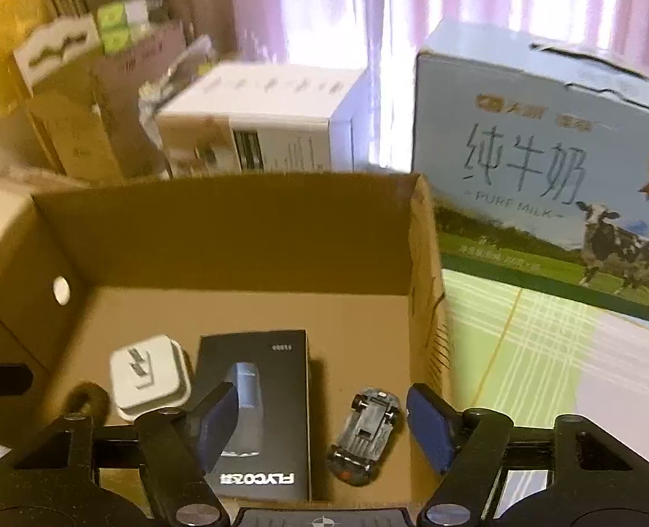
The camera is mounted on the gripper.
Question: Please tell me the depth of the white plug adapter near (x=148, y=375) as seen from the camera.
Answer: Approx. 28.8 centimeters.

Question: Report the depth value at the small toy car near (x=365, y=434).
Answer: Approx. 25.8 centimeters.

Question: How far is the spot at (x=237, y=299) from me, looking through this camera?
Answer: Approx. 37.0 centimeters.

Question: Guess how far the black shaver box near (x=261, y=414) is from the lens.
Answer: Approx. 24.7 centimeters.

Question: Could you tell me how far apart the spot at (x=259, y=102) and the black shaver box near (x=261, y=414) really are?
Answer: Approx. 26.2 centimeters.

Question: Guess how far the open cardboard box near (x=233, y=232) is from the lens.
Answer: Approx. 32.3 centimeters.

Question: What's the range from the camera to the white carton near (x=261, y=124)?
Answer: Approx. 34.3 centimeters.

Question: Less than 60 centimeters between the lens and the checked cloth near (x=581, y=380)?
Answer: Yep.

